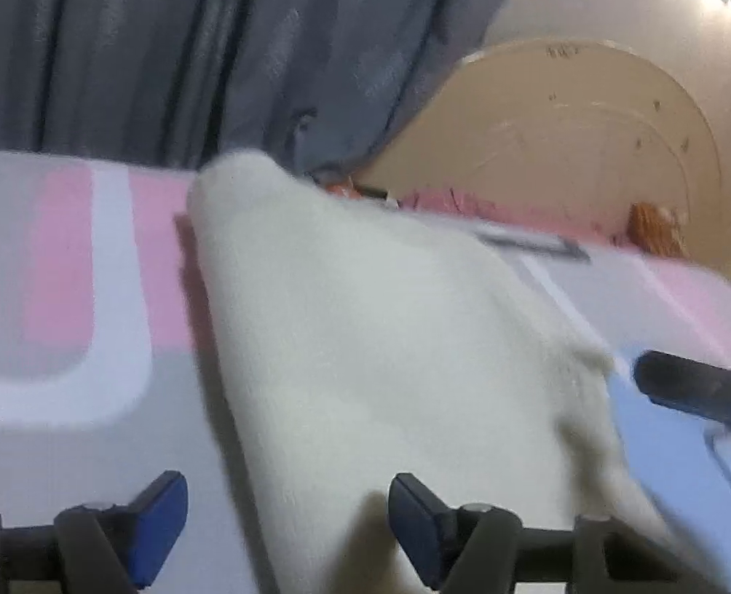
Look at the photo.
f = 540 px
I'd like the distance from the camera to the point at (181, 15). In cm, please. Answer: Close to 95.9 cm.
Give the pixel coordinates of the cream arched headboard. Write "N/A" for anything that's not in the picture. Answer: (580, 117)
Estimate the distance that separates the point at (297, 276) and the point at (236, 98). In cm, please. Answer: Around 95.1 cm, point to point.
